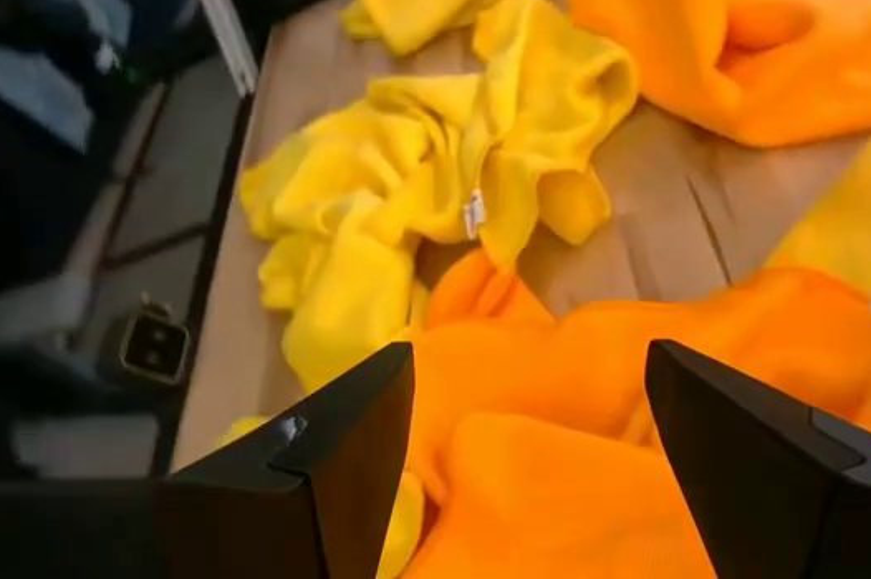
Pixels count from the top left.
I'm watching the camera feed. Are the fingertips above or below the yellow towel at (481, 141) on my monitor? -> below
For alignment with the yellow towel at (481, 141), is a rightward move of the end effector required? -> no
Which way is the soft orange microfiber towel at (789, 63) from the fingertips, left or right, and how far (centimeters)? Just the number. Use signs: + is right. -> +13.9
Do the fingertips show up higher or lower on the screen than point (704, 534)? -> higher
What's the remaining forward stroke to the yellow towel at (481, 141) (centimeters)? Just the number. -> 25.1
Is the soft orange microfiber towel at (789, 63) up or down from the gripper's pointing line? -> up
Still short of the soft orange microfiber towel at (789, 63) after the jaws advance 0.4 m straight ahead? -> no
